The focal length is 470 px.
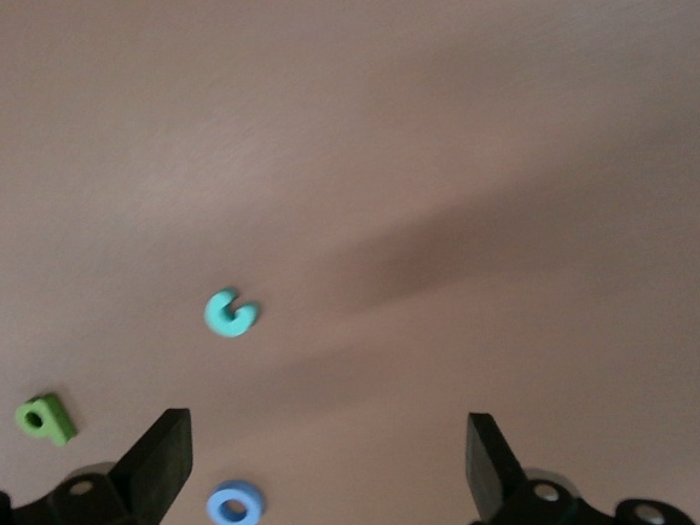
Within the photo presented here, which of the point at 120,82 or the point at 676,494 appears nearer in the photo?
the point at 120,82

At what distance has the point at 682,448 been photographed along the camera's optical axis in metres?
0.262

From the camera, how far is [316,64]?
227 millimetres

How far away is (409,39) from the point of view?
22.0 centimetres

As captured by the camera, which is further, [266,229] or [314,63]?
[266,229]

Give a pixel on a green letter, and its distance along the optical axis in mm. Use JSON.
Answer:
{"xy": [45, 417], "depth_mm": 290}

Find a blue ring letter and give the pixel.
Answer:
(236,505)

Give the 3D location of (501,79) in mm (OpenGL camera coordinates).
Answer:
(72, 88, -221)

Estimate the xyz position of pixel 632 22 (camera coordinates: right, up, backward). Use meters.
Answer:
(0.129, 0.110, -0.209)

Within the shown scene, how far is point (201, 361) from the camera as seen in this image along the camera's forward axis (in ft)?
0.907

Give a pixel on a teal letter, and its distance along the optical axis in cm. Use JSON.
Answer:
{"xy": [229, 313], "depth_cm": 26.6}

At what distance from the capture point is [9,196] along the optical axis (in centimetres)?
26.1

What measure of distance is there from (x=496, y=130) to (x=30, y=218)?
25.6 cm

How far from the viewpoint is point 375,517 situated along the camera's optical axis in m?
0.295

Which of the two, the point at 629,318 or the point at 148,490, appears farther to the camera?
the point at 629,318

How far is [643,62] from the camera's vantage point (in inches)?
8.37

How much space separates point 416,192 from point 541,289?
8.4cm

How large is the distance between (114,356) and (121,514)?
212 mm

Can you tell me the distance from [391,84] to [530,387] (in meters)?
0.180

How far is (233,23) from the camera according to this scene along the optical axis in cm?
22.6
